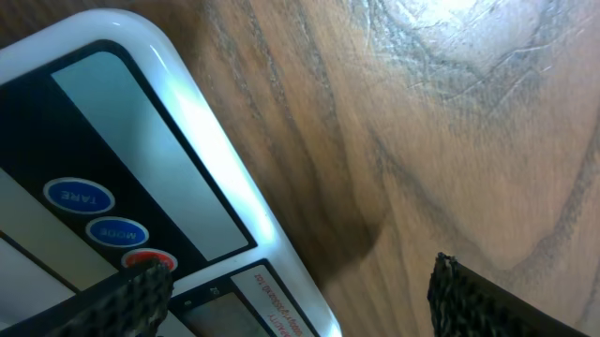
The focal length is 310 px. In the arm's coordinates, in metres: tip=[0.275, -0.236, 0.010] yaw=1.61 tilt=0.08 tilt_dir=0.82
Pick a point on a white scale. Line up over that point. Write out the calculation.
White scale: at (127, 186)
Spot straight below the gripper: (297, 250)
Offset right in the picture ≈ -0.045 m
Offset up in the picture ≈ 0.034 m
Picture right, in the arm's axes = (cos(yaw), sin(yaw)) = (cos(1.61), sin(1.61)) = (-0.039, 0.999)
Picture up, in the arm's axes = (-sin(yaw), cos(yaw)) = (-0.999, -0.039)
Move = offset right × picture right + offset up × picture up = -0.045 × (-0.039, 0.999) + 0.034 × (-0.999, -0.039) = (-0.032, -0.046) m
New position = tip + move = (0.275, -0.236) + (-0.032, -0.046) = (0.243, -0.282) m
Distance to move = √((-0.032)² + (-0.046)²) = 0.056 m
Lined up to begin with (within 0.02 m)? 0.056 ≥ 0.02, so no
